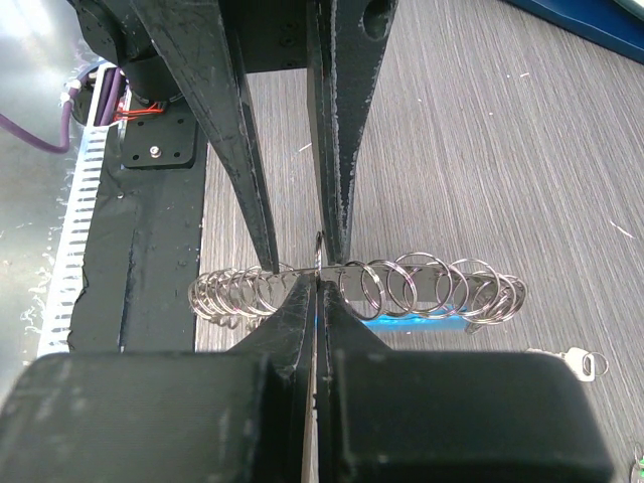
If I'm looking through this camera, how far away is point (437, 141)?
roughly 15.0 in

Depth estimate for point (180, 153), please.
roughly 14.7 in

Pick the farther one: point (218, 262) or point (311, 341).
point (218, 262)

what is distance of point (480, 106) to the camera
roughly 15.6 in

is the camera less than 40 in away from point (386, 119)
yes

For the log: distance between point (437, 141) and point (180, 153)?
roughly 9.7 in

